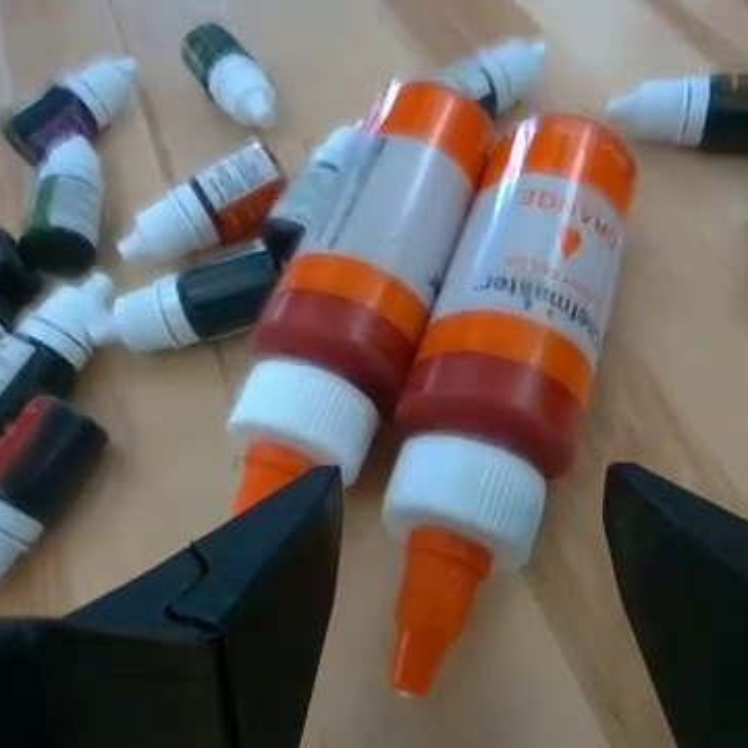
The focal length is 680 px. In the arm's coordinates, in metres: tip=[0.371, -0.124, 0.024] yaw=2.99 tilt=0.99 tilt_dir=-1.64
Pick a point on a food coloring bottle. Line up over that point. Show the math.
Food coloring bottle: at (497, 393)
Spot straight below the gripper: (478, 498)
Gap right in the picture: about 0.005 m
Gap up in the picture: about 0.016 m
Picture right, in the arm's axes = (cos(yaw), sin(yaw)) = (cos(2.99), sin(2.99)) = (-0.989, 0.151)
Picture up, in the arm's axes = (-sin(yaw), cos(yaw)) = (-0.151, -0.989)
Move = gap right * picture right + gap up * picture up = 0.005 * (-0.989, 0.151) + 0.016 * (-0.151, -0.989) = (-0.007, -0.015) m
New position = tip + move = (0.371, -0.124) + (-0.007, -0.015) = (0.364, -0.139) m
Distance to move = sqrt((-0.007)^2 + (-0.015)^2) = 0.017 m
Lined up to begin with (within 0.02 m)? 0.017 < 0.02, so yes
